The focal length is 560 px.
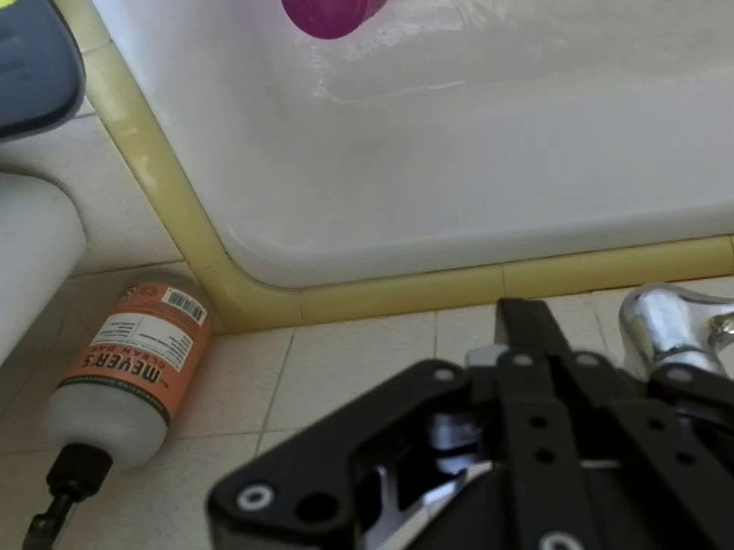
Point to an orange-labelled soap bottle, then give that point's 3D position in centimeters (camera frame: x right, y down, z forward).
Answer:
[141, 351], at (-13.5, 4.7, 35.3)

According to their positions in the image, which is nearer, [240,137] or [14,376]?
[240,137]

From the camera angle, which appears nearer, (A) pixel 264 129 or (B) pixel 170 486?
(B) pixel 170 486

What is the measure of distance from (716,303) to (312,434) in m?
0.192

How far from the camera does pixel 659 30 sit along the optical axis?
422 millimetres

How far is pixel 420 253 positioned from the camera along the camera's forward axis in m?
0.409

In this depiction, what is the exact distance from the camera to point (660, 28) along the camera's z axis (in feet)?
1.381

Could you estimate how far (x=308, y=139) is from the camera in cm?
48.0

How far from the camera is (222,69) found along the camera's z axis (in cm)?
40.2

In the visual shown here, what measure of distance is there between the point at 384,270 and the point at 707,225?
0.226 meters

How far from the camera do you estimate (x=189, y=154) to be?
374 mm

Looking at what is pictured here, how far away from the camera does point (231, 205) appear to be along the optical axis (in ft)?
1.315

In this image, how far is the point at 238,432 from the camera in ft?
1.202

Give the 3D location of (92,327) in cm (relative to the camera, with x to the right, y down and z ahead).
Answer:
(-20.8, 4.0, 45.0)

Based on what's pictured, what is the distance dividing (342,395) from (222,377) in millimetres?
96

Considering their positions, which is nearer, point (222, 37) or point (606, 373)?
point (606, 373)

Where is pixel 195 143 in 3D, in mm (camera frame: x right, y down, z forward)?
(-110, -85, 375)

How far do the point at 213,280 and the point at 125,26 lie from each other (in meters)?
0.170
